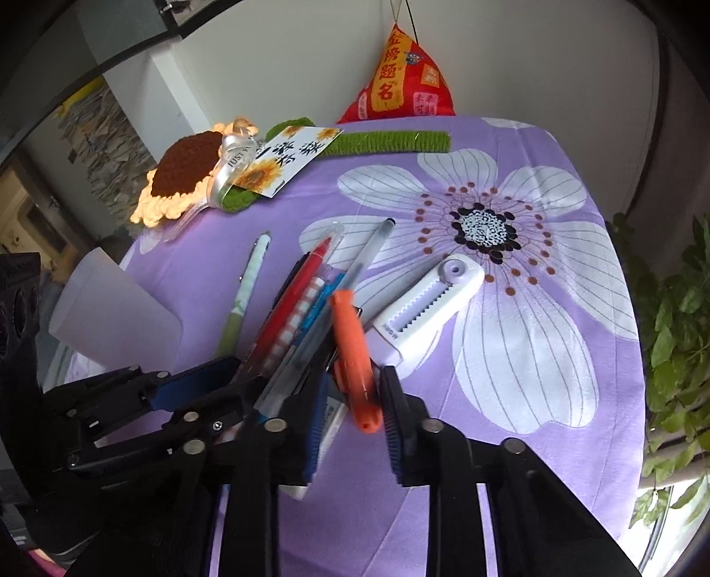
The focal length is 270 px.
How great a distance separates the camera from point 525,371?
0.372 ft

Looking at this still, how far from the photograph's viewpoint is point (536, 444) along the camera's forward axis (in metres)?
0.093

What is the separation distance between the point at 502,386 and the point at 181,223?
331 millimetres

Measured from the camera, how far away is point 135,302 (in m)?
0.143

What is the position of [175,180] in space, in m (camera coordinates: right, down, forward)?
(-0.218, -0.150, 0.259)

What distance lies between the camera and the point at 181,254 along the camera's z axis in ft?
0.832

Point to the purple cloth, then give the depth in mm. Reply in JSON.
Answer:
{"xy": [533, 400], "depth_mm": 105}

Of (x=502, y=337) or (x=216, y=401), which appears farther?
(x=502, y=337)

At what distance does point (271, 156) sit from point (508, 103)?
0.463 meters

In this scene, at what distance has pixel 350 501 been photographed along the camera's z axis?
0.336ft

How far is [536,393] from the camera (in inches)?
4.17

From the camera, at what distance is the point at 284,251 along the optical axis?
205 mm

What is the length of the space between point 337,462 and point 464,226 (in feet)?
0.540

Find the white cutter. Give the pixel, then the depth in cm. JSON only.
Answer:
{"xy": [426, 302], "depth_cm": 13.4}

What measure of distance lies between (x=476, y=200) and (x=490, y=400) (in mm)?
145

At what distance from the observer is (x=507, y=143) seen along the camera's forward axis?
21.8 centimetres

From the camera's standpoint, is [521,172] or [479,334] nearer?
[479,334]

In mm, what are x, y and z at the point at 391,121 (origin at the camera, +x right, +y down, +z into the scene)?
(49, -230, 289)

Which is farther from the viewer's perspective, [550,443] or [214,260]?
[214,260]
